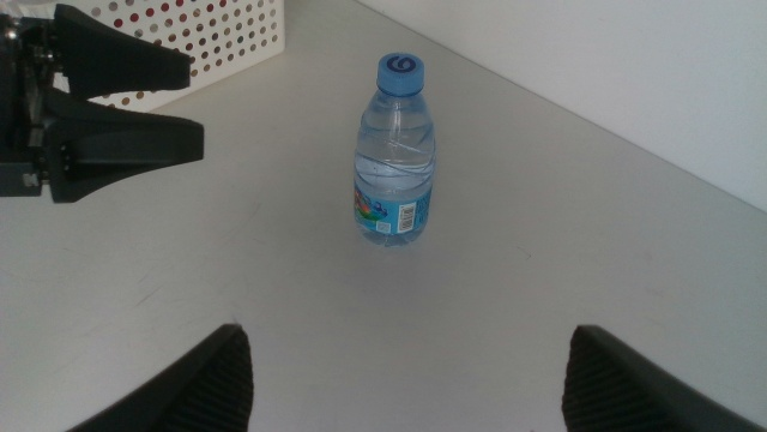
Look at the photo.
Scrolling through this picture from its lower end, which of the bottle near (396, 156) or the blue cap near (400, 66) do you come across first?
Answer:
The bottle
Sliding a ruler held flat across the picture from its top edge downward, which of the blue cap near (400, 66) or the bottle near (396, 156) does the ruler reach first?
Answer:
The blue cap
